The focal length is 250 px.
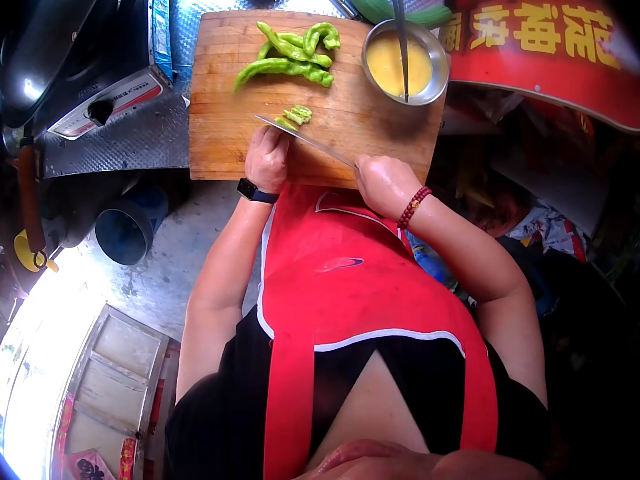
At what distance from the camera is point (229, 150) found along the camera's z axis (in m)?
0.398

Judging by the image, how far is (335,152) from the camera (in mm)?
429

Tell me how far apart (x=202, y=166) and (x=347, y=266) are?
329mm

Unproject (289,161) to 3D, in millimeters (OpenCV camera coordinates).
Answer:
(-55, -145, 433)

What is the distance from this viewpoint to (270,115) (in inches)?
14.83

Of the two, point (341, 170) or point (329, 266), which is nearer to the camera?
point (329, 266)

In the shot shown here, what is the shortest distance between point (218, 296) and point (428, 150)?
46.8cm

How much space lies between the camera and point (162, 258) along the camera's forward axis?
4.256 feet

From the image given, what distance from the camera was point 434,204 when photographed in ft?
0.953

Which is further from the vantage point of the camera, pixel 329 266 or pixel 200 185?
pixel 200 185

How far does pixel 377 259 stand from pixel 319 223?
19.7 centimetres

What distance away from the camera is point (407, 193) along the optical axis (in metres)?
0.293

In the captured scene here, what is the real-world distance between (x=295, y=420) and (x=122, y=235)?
122.5 cm

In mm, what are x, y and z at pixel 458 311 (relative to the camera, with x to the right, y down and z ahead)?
(140, 71, 211)

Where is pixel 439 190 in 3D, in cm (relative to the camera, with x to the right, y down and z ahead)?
(82.4, -34.0, 152.2)

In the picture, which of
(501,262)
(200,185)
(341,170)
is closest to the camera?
(501,262)

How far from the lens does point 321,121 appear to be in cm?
39.5

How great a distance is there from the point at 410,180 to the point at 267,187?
0.705 ft

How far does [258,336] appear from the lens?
0.211 metres

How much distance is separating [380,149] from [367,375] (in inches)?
15.44

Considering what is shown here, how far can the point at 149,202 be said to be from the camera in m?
0.982

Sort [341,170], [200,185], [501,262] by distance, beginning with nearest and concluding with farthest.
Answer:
[501,262] → [341,170] → [200,185]

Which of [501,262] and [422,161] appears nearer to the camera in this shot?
[501,262]
